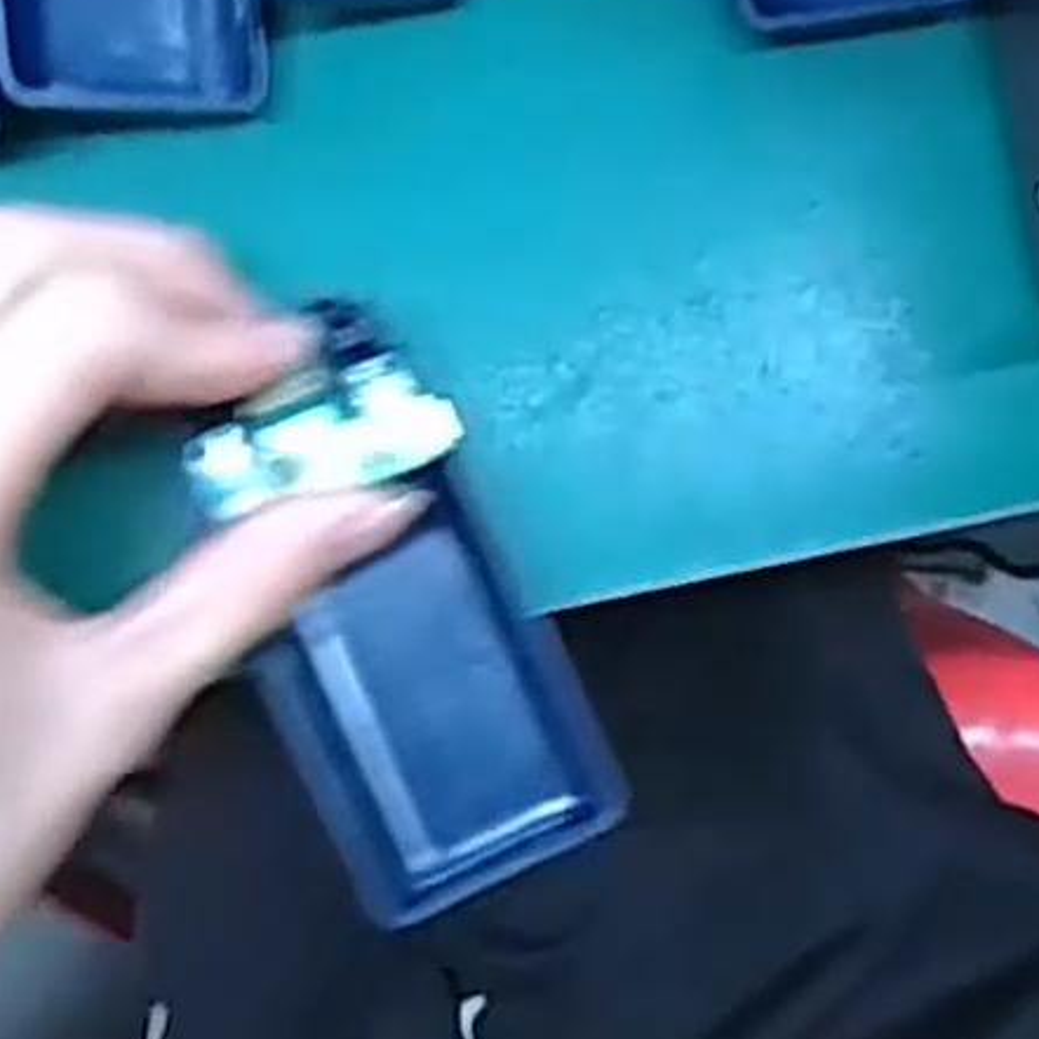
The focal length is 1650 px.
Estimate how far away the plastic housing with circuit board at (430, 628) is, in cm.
28.6
